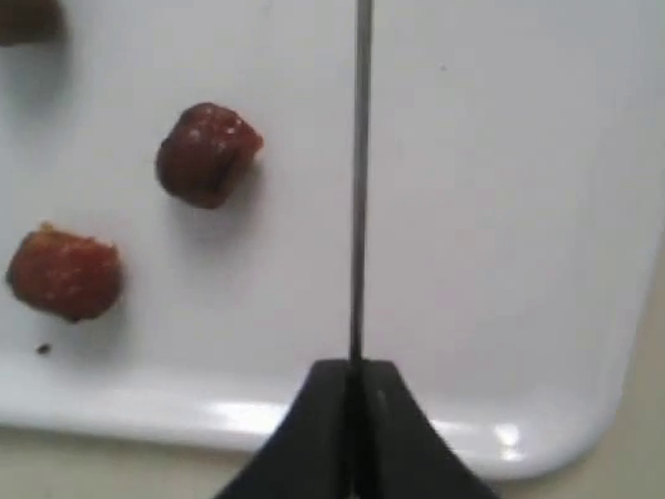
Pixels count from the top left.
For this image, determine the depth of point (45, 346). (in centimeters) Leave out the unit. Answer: 17.8
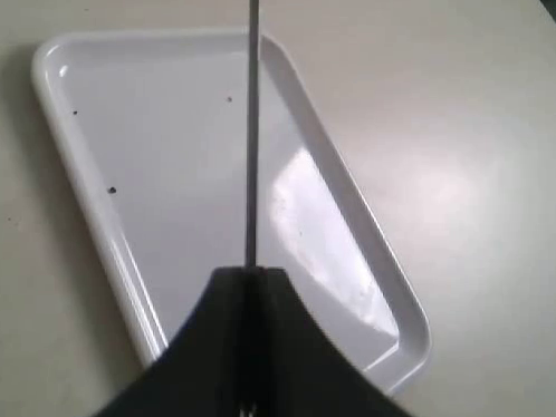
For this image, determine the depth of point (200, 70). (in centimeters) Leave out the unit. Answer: 35.9
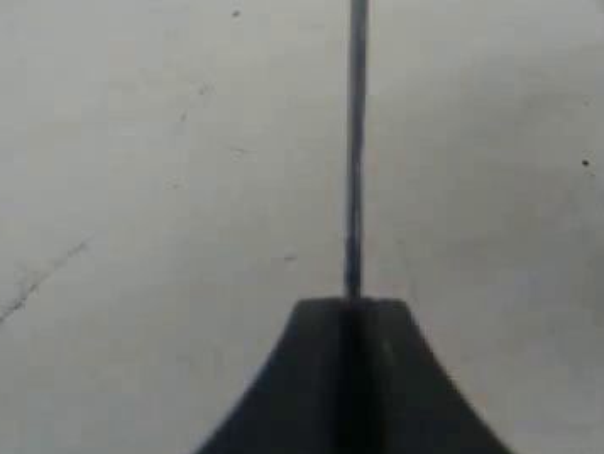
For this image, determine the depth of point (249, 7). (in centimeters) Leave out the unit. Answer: 31.9
